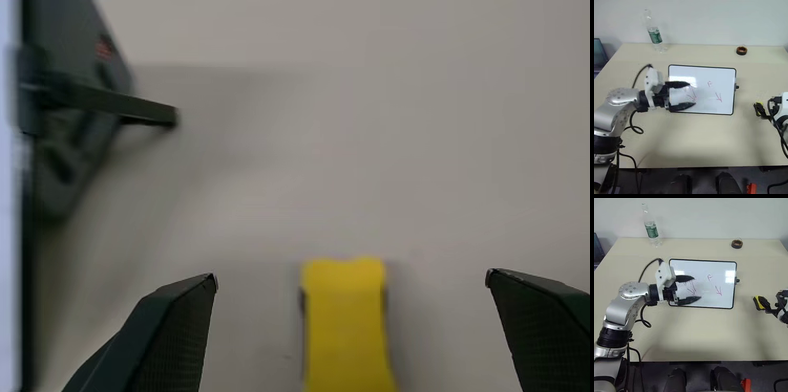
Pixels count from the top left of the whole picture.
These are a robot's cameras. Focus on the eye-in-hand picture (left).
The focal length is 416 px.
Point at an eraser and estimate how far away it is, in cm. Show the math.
Position in the image: (347, 344)
Edges: (305, 350), (389, 348)
Apparent size = √((389 - 305)² + (350 - 348)²) = 84 px
True size ≈ 3.0 cm
Distance = focal length · true size / apparent size = 416 · 3.0 / 84 = 14.9 cm
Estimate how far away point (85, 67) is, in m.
0.178
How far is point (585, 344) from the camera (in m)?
0.067
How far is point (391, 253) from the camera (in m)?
0.180
